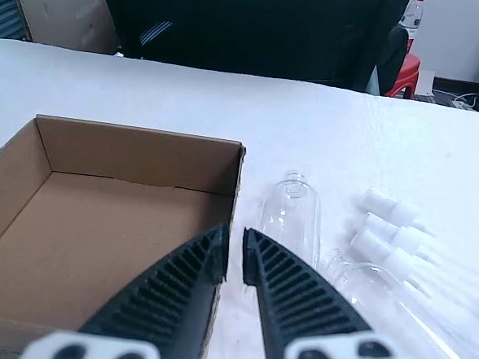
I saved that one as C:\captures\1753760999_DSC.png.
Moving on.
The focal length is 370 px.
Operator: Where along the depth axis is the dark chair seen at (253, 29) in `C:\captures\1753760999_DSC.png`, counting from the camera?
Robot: The camera is 20.6 inches from the dark chair seen at (253, 29) in `C:\captures\1753760999_DSC.png`.
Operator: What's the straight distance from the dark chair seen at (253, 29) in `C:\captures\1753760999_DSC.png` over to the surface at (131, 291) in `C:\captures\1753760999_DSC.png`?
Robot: roughly 19.4 inches
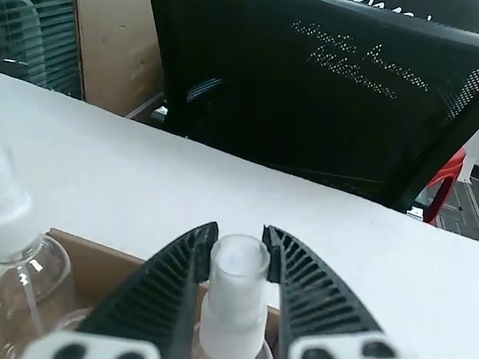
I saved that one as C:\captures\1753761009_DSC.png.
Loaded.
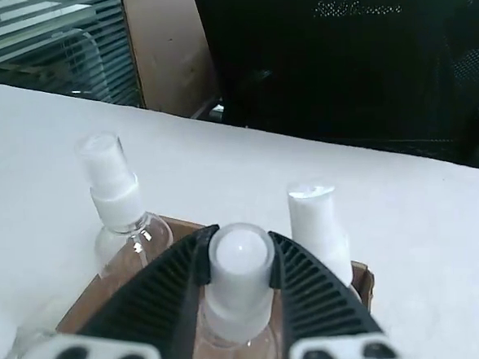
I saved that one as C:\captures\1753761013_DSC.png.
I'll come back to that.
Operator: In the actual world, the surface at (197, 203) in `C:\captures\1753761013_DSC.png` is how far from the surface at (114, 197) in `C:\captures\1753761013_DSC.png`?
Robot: Close to 7.4 inches.
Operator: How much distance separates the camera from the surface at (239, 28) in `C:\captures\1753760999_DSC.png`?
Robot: 20.8 inches, roughly.
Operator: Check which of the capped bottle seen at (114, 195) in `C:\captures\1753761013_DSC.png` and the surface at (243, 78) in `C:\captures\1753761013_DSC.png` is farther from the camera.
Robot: Farther: the surface at (243, 78) in `C:\captures\1753761013_DSC.png`
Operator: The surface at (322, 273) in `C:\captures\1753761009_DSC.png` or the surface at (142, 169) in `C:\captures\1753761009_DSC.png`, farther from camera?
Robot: I'd go with the surface at (142, 169) in `C:\captures\1753761009_DSC.png`.
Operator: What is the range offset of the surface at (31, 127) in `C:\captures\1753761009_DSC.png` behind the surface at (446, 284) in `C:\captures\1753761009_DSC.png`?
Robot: Depth difference is 2.3 inches.
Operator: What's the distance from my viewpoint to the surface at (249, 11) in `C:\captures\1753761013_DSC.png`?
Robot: Somewhere near 18.2 inches.
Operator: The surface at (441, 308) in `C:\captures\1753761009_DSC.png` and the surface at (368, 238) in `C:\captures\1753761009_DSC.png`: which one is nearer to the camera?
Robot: The surface at (441, 308) in `C:\captures\1753761009_DSC.png` is closer to the camera.
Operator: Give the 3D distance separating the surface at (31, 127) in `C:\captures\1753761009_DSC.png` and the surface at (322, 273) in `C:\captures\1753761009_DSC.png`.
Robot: roughly 15.4 inches
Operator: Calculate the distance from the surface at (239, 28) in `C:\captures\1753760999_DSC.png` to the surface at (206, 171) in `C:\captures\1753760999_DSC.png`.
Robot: About 13.0 inches.
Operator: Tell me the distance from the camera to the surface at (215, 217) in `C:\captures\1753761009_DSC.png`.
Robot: 13.7 inches.
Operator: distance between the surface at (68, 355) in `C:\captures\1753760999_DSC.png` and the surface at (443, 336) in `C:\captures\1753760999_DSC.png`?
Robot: The distance is about 8.7 inches.
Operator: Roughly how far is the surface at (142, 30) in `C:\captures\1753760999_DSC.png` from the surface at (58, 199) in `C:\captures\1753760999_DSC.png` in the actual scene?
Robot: roughly 16.2 inches
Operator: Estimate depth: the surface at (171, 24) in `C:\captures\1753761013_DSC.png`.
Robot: The surface at (171, 24) in `C:\captures\1753761013_DSC.png` sits about 43.4 inches away.
